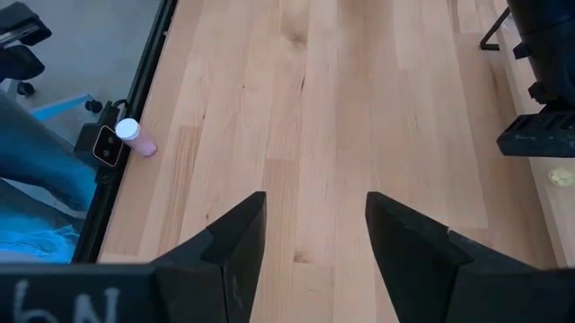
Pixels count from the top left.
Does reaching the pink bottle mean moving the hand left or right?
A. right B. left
B
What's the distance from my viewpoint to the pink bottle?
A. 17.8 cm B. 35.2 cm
B
